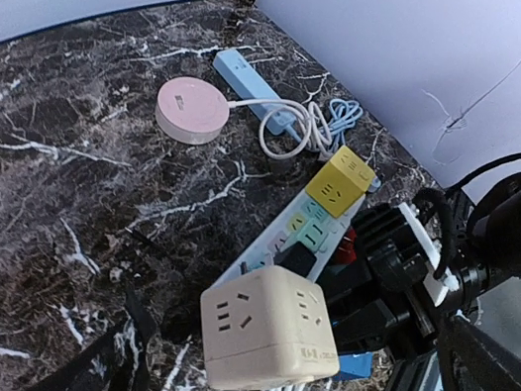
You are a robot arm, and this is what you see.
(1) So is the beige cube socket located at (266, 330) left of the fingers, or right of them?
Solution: left
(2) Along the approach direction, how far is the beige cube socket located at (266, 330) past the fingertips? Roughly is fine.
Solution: 0.04 metres
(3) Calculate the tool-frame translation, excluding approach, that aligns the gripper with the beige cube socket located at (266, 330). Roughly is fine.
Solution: 0.01 metres left, 0.04 metres down
